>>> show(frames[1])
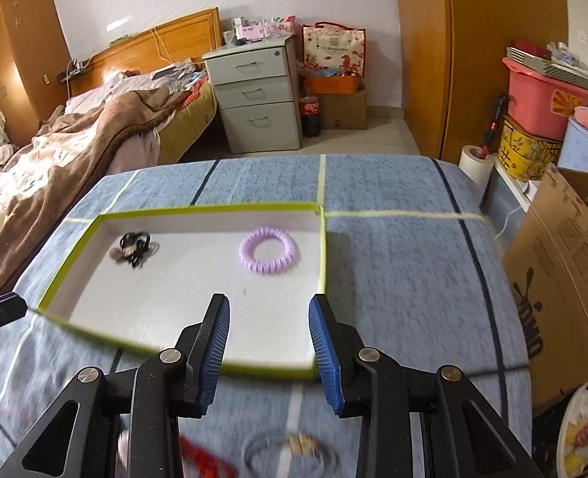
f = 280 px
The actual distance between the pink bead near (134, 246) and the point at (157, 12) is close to 1901 mm.
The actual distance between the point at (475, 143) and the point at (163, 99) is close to 1347 mm.
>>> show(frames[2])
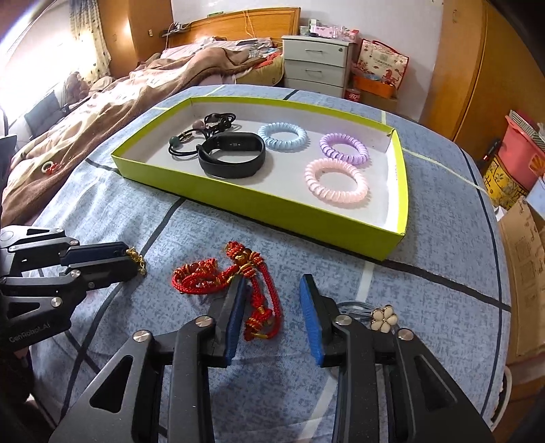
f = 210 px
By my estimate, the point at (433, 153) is 208 mm from the camera.
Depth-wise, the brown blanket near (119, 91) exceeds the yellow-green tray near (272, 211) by 669 mm.
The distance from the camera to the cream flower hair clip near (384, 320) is 96 mm.
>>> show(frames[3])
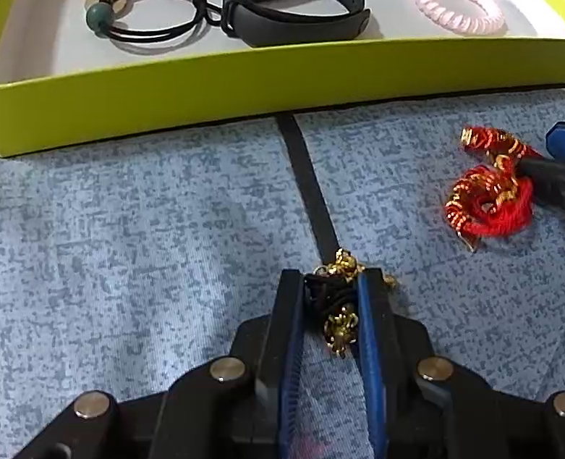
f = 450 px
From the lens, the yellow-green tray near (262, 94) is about 146 mm away.
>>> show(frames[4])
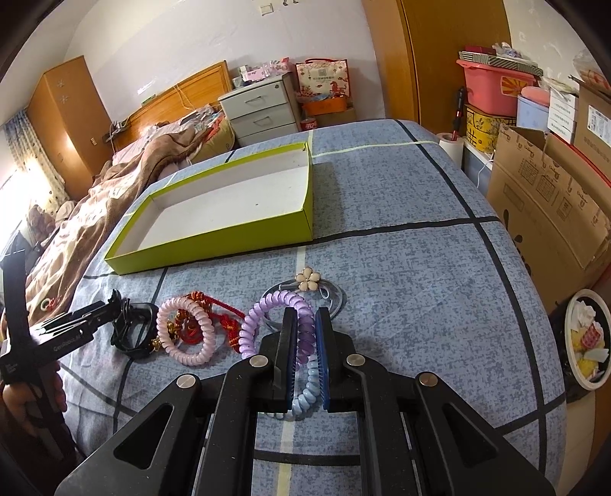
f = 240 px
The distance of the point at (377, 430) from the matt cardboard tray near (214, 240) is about 188 mm.
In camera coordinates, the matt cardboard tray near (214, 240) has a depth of 195 mm.
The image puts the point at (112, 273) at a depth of 256 mm.
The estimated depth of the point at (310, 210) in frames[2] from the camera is 117 mm.
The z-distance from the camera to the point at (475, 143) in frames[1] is 840 mm.
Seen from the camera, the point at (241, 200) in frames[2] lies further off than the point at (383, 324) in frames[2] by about 42 mm.
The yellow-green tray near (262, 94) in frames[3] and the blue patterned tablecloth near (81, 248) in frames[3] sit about 78 mm from each other.
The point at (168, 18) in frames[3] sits 179 mm from the camera.
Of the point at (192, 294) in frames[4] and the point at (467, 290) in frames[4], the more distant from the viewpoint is the point at (192, 294) in frames[4].
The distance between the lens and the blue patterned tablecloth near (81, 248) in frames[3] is 126 mm.
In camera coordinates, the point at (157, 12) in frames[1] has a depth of 1214 mm.
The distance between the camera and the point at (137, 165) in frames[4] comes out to 1095 mm.
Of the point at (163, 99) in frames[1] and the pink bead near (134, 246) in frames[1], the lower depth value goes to the pink bead near (134, 246) in frames[1].
